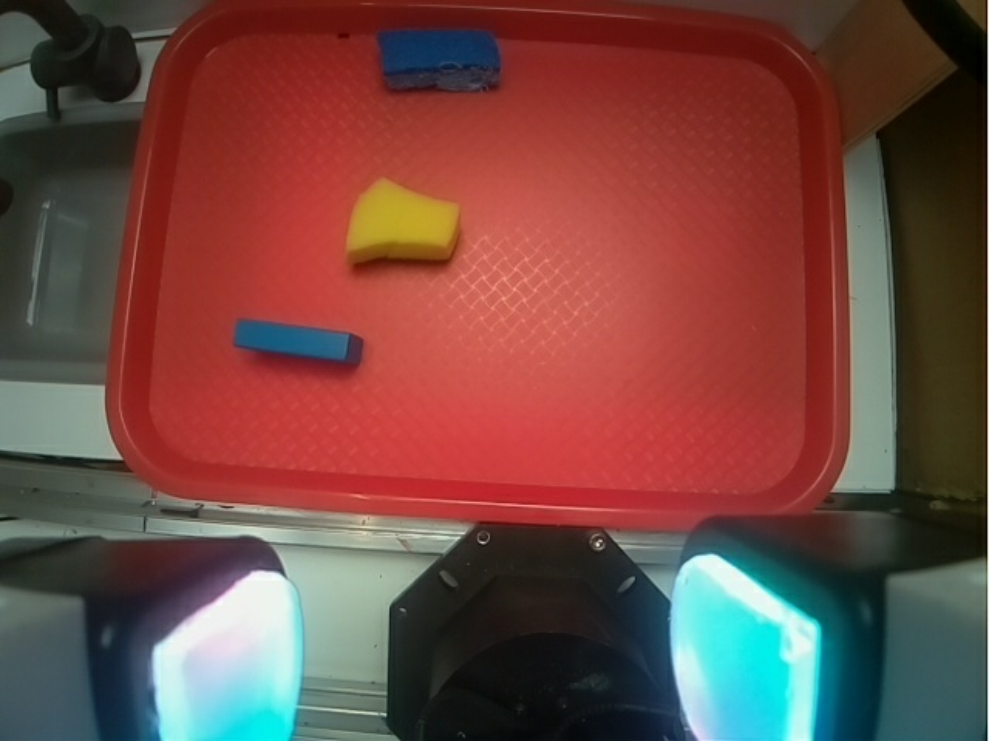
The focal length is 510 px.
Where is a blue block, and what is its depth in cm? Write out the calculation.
Location: (252, 335)
Opposite edges: (236, 333), (361, 350)
Size in pixels = √((361 - 236)² + (350 - 333)²) = 126 px
Real size ≈ 6.6 cm
Depth = focal length · real size / size in pixels = 510 · 6.6 / 126 = 26.7 cm
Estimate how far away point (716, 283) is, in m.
0.29
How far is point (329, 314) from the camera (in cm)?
29.3
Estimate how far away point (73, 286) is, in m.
0.30
